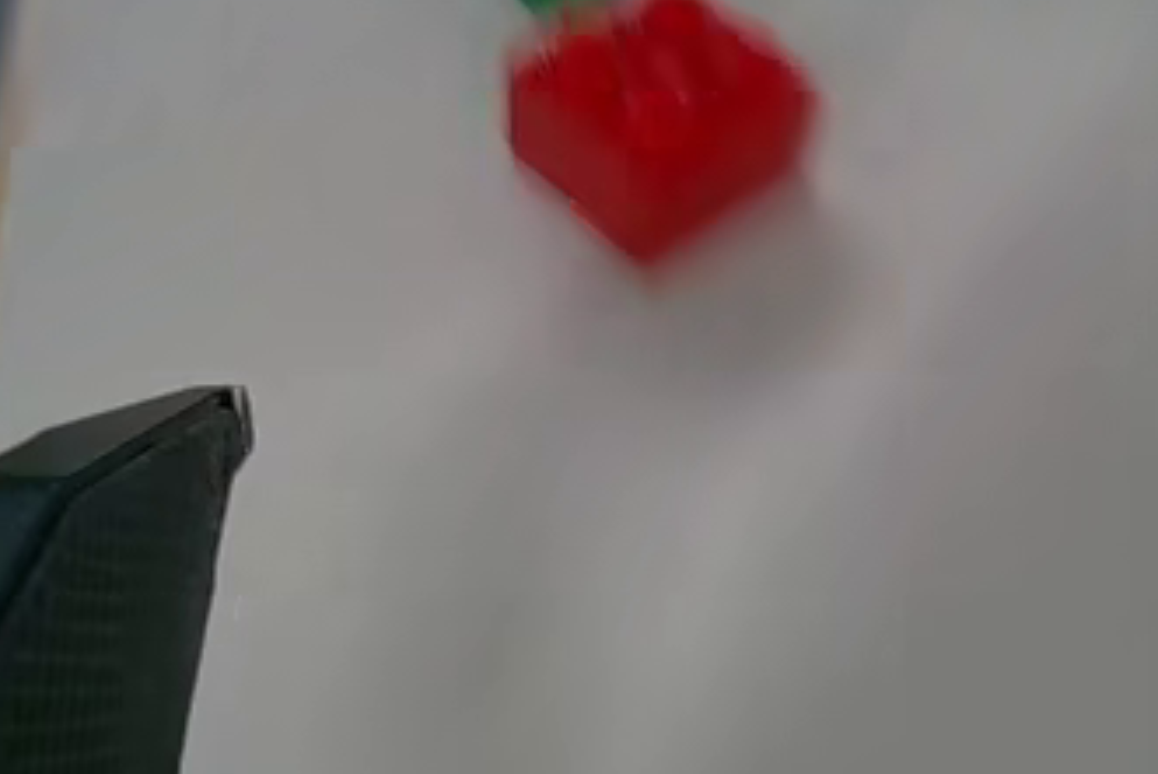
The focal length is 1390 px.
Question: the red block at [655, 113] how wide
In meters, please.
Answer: 0.037 m

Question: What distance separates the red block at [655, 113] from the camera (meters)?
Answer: 0.186 m

